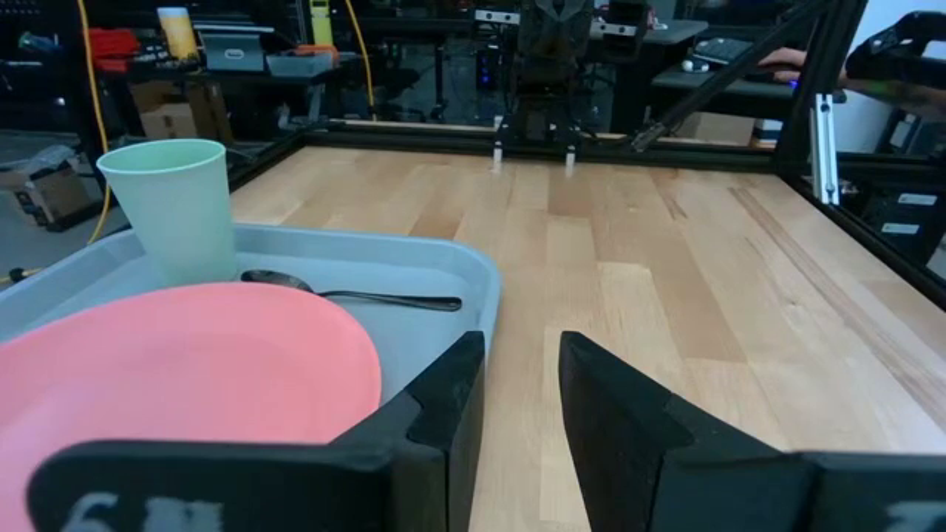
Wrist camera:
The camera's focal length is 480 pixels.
Query: Relative to my gripper, is the cup seen at (166, 175) on the left or the right?
Result: The answer is left.
Query: Tell me how far the end effector's fingertips are from the dark spoon seen at (254, 275). No need to be exact.
Result: About 357 millimeters from the dark spoon seen at (254, 275).
Query: Range to the cup seen at (166, 175)? No need to be exact.
Result: Close to 325 millimeters.
